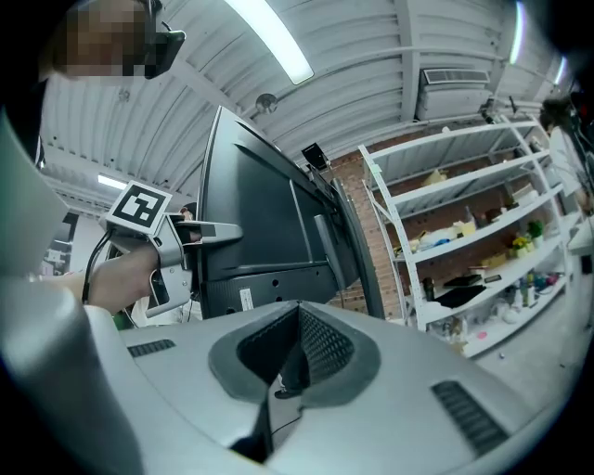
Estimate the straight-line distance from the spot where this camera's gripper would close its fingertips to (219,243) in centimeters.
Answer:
13.5

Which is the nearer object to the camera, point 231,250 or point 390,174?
point 231,250

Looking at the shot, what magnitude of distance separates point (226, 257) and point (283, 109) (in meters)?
1.910

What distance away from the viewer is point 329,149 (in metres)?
1.753

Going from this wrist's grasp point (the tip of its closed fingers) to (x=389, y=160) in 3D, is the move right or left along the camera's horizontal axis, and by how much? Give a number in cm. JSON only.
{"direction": "right", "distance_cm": 80.4}

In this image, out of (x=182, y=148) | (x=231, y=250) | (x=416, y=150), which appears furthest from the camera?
(x=182, y=148)

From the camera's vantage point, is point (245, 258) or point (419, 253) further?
point (419, 253)

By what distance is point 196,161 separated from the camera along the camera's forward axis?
173.1 cm

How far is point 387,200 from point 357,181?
883 mm

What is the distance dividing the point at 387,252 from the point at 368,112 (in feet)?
6.138

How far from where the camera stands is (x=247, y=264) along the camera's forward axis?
0.218 meters

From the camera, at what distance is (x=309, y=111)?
1.404m

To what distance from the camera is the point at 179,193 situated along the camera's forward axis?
222.7 centimetres

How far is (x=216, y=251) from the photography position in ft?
0.604

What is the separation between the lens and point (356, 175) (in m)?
1.642

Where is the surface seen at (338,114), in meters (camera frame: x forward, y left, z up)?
(1.469, -0.533, 1.587)

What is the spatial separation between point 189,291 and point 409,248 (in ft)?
3.477

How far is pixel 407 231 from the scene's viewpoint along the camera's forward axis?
127.3cm

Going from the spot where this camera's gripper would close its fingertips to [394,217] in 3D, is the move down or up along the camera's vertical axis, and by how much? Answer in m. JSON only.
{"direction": "up", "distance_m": 0.171}

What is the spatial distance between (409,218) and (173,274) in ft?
5.876

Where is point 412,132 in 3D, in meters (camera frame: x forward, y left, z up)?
(1.343, -1.588, 1.425)

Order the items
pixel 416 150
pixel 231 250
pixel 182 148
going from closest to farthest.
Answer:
pixel 231 250
pixel 416 150
pixel 182 148

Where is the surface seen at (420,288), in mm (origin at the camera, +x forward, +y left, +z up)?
(876, -995, -430)

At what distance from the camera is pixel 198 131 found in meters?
1.287

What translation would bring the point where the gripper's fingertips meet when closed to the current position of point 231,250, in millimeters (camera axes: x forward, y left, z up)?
(98, 96, 30)

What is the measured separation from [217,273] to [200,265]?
2.5 centimetres

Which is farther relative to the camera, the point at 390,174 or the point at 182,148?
the point at 182,148
